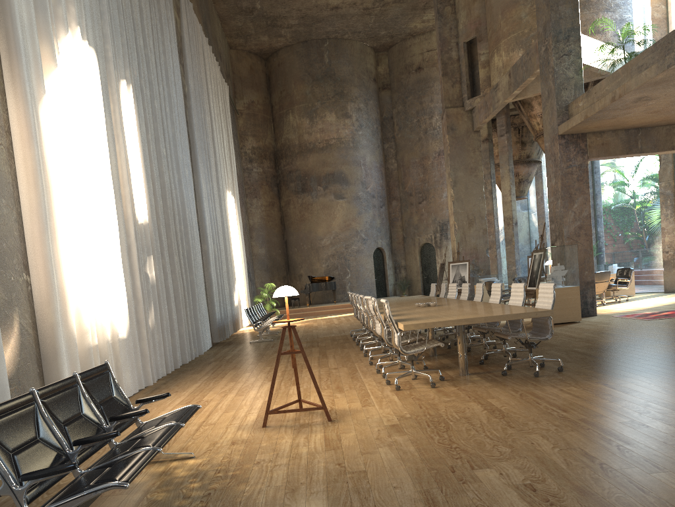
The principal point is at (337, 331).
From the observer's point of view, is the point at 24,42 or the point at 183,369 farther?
the point at 183,369

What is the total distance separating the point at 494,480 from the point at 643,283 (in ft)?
111

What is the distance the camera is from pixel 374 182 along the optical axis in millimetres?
25975

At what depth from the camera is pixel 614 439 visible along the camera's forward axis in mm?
4027

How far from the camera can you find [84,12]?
700cm

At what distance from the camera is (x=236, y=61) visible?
2493 cm

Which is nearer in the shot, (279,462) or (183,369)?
(279,462)

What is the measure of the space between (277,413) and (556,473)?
8.73 feet

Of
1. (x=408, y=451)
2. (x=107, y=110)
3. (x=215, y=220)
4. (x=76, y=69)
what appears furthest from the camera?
(x=215, y=220)

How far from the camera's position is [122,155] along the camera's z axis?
7853 millimetres

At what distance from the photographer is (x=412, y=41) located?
25351mm

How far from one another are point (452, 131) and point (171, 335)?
1305cm

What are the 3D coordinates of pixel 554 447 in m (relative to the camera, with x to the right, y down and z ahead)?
(1.49, 0.80, 3.98)

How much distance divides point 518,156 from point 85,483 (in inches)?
803

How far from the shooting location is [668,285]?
16.9 m

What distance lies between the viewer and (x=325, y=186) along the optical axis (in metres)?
25.2

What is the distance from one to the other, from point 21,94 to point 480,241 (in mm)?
15869

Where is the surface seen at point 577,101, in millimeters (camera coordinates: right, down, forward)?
(4817, -4616, 11646)

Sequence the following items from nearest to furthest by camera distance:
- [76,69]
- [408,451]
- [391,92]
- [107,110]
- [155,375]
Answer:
[408,451], [76,69], [107,110], [155,375], [391,92]

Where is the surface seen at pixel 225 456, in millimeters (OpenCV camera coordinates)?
(-883, 977, 4551)

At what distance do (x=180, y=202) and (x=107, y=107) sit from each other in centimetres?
386

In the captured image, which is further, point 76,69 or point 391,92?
point 391,92

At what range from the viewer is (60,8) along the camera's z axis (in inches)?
246
